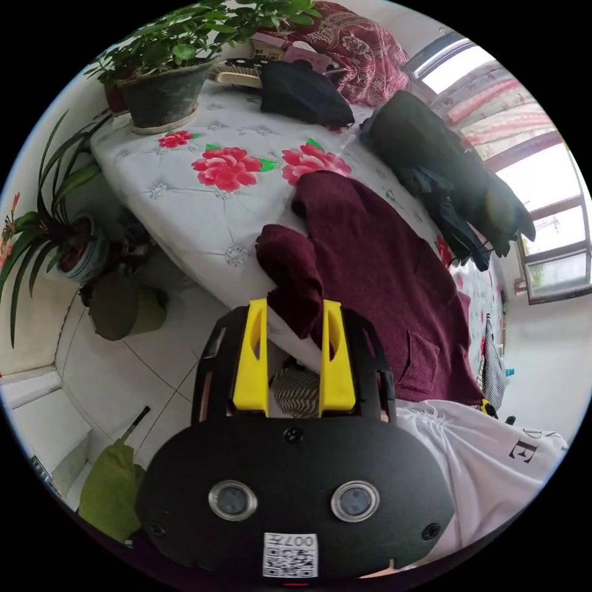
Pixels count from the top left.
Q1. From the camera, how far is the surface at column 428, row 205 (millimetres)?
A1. 459 millimetres.

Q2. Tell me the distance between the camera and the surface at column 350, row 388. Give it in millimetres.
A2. Maybe 67 millimetres.

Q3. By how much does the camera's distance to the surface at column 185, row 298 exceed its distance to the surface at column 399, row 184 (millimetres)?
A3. Roughly 480 millimetres.

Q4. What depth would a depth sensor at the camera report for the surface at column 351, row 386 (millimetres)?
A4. I'd estimate 67 millimetres.

